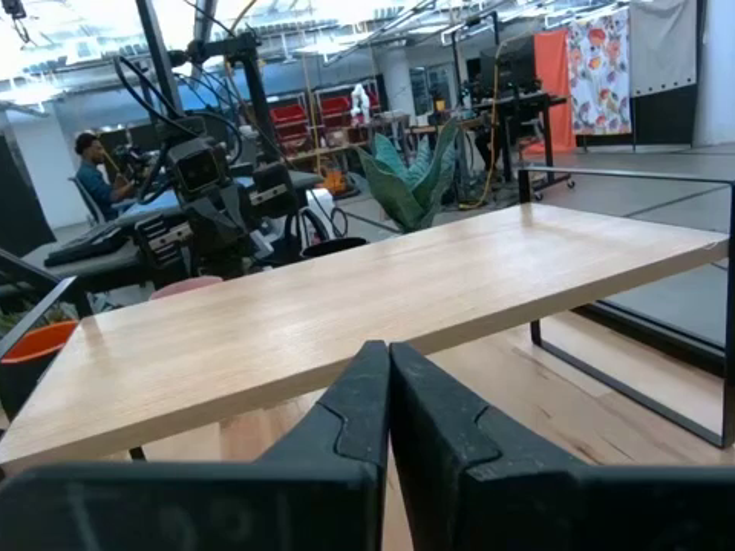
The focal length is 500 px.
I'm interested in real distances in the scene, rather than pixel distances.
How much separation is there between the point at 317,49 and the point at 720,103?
9.846 feet

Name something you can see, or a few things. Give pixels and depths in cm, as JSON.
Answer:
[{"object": "shelf", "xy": [351, 312], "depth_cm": 30.9}]

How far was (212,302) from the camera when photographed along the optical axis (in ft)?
1.232

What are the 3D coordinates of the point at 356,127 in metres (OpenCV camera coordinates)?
(-0.085, -1.019, 3.456)

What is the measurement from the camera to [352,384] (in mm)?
83

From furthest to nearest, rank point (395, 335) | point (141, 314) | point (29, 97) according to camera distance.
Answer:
point (29, 97) > point (141, 314) > point (395, 335)

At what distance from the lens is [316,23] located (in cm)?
344.2

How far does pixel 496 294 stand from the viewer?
0.298m

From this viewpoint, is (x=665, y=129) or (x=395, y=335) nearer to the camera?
(x=395, y=335)

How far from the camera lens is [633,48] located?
12.341ft

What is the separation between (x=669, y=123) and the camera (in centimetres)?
394.9

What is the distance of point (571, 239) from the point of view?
37.6 cm

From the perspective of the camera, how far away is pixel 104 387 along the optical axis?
265 mm

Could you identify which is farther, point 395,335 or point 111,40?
point 111,40

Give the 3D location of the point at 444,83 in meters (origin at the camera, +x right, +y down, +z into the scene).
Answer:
(0.570, -1.436, 3.781)

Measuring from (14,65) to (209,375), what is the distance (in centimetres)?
368.7

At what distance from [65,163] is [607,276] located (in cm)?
361.5

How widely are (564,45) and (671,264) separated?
4053mm
